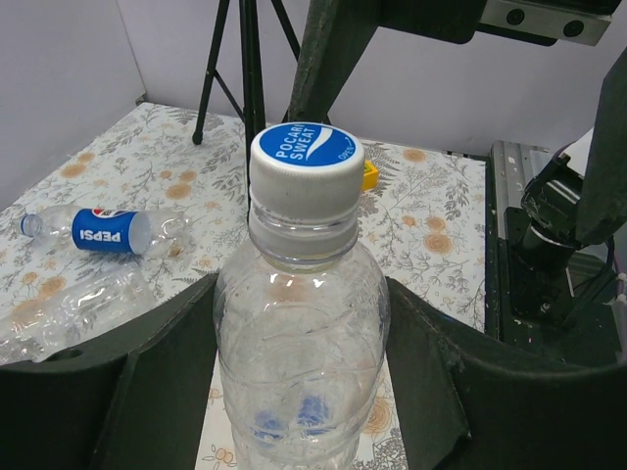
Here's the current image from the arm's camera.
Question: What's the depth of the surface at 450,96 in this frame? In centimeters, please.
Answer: about 68.2 cm

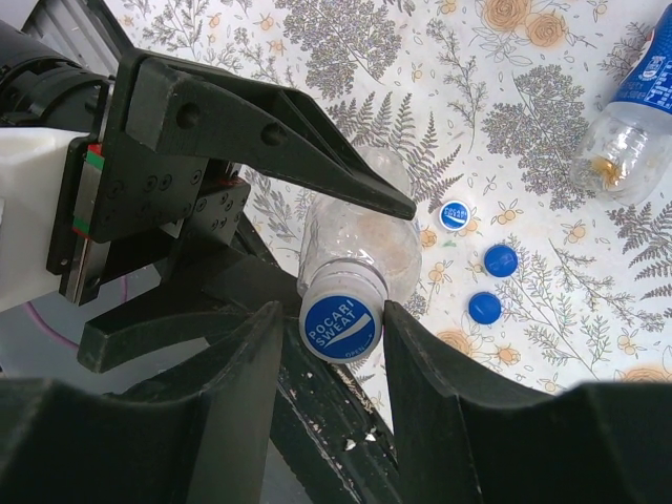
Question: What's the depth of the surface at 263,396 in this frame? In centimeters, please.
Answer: about 10.8 cm

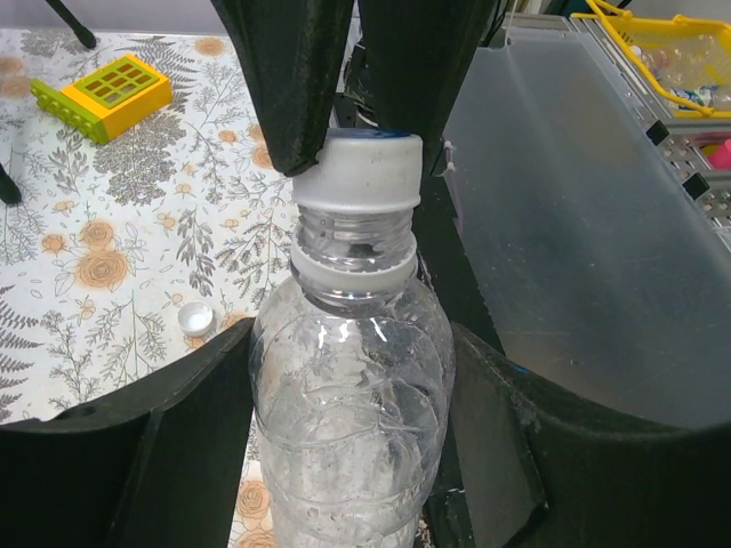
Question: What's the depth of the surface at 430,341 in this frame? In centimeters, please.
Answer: about 11.9 cm

